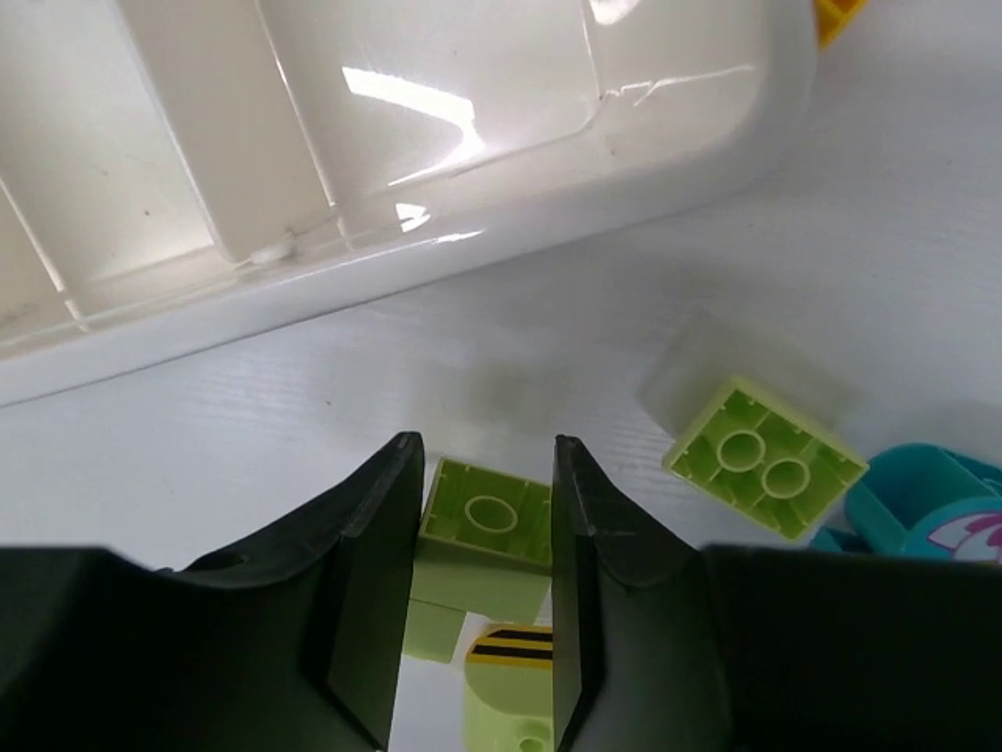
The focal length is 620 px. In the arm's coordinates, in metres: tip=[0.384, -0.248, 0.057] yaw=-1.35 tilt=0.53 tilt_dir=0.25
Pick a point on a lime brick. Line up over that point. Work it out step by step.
Lime brick: at (487, 525)
Going straight down, the gripper lands at: (484, 388)
Error right in the picture ≈ 0.003 m
Error up in the picture ≈ -0.016 m
Picture right, in the arm's axes = (cos(yaw), sin(yaw)) = (cos(-1.35), sin(-1.35)) = (0.219, -0.976)
Picture up, in the arm's axes = (-sin(yaw), cos(yaw)) = (0.976, 0.219)
Move = error right * picture right + error up * picture up = 0.003 * (0.219, -0.976) + (-0.016) * (0.976, 0.219) = (-0.015, -0.006) m
Goal = tip + move = (0.384, -0.248) + (-0.015, -0.006) = (0.369, -0.254) m
Distance to move = sqrt((-0.015)^2 + (-0.006)^2) = 0.016 m
Lined up already (within 0.02 m)? 0.016 < 0.02, so yes
